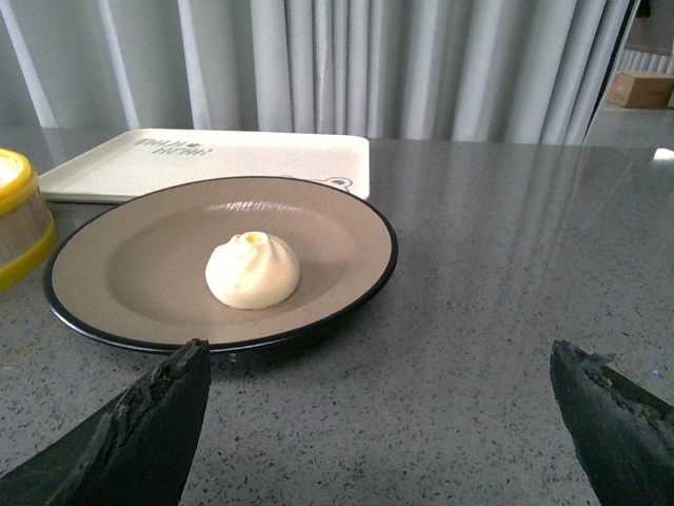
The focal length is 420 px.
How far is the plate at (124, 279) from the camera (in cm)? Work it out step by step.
Actual size ≈ 21.0 cm
Edges: (48, 264), (395, 264)
Size in the image = 395 - 48 = 347 px
Distance from the camera = focal length · actual size / size in the image = 420 · 21.0 / 347 = 25.4 cm
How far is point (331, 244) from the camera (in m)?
0.32
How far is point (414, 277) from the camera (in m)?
0.34
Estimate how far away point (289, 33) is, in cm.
63.0
